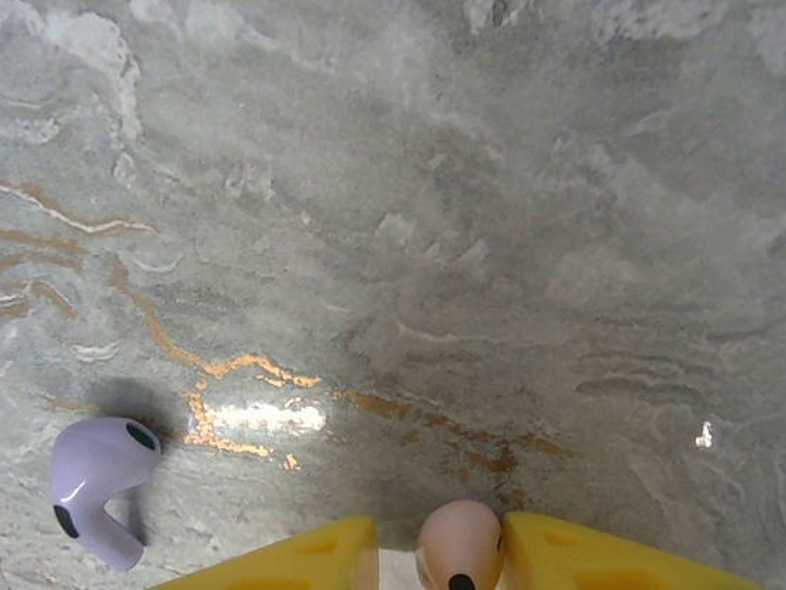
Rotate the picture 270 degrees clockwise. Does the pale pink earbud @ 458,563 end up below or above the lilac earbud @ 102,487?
above
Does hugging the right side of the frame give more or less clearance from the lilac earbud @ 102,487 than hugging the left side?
more
